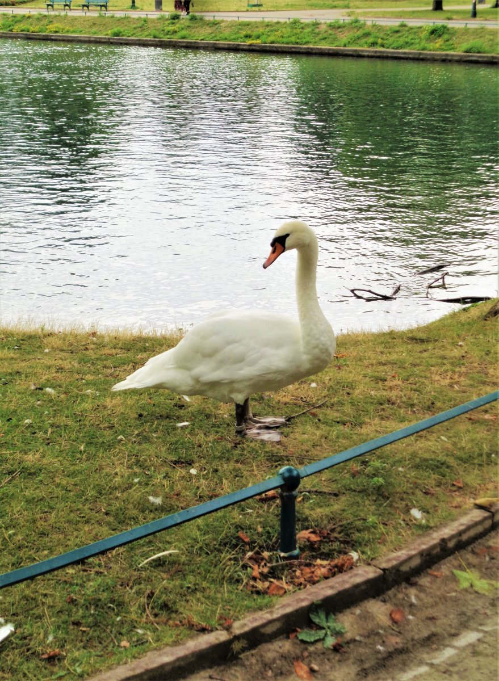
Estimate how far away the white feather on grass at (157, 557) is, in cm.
433.6
